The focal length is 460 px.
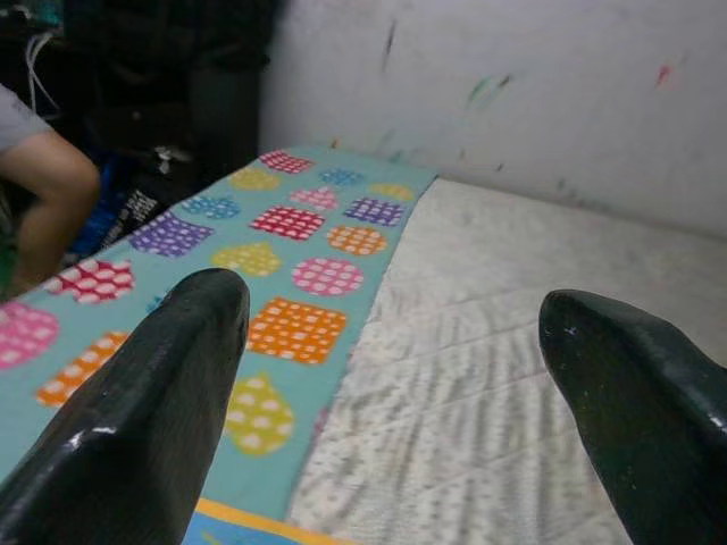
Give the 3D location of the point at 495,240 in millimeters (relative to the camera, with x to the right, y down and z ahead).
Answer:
(291, -80, 1060)

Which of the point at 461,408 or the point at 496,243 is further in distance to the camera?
the point at 496,243

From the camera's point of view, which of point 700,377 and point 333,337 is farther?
point 333,337

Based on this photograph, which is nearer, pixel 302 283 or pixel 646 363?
pixel 646 363

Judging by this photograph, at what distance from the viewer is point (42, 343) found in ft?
1.907

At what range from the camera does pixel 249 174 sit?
116.4cm

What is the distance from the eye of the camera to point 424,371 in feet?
2.090

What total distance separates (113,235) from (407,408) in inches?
41.61

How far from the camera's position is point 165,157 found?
1.232 m

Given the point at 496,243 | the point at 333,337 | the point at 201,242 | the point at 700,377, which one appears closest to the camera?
the point at 700,377

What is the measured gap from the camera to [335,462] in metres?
0.492

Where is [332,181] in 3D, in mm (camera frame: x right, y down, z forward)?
(-97, -248, 1219)

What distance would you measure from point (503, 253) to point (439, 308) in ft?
0.987

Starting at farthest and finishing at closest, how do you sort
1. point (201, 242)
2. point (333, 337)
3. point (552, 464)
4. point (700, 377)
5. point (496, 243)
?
point (496, 243) → point (201, 242) → point (333, 337) → point (552, 464) → point (700, 377)

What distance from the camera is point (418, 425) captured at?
0.552 m

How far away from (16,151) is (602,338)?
1140 millimetres

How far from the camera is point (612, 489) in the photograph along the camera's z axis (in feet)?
0.257

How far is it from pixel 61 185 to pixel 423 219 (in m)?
0.782

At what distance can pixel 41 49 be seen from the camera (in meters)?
1.129

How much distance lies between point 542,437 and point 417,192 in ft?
2.664

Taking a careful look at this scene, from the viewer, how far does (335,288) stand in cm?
79.2

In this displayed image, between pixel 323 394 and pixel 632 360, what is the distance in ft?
1.737

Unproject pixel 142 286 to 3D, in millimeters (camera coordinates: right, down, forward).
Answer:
(-353, 18, 717)
